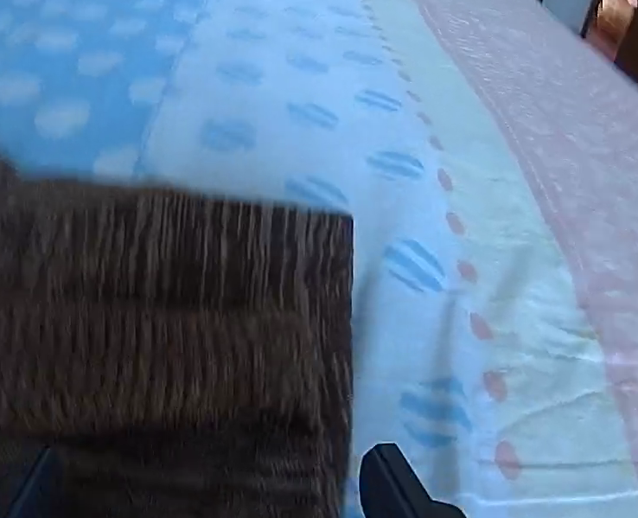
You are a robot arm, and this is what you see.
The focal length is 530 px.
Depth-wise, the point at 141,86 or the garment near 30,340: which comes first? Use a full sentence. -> Depth-wise, of the point at 141,86 and the garment near 30,340, the nearer is the garment near 30,340.
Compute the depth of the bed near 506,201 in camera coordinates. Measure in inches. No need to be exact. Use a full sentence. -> In camera coordinates, the bed near 506,201 has a depth of 12 in.
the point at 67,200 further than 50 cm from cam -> No
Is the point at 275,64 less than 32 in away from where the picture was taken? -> Yes
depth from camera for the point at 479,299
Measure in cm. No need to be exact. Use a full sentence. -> From the viewpoint of this photo, the point at 479,299 is 24 cm away.
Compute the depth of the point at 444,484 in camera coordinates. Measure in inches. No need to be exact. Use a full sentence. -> In this image, the depth of the point at 444,484 is roughly 7 in.
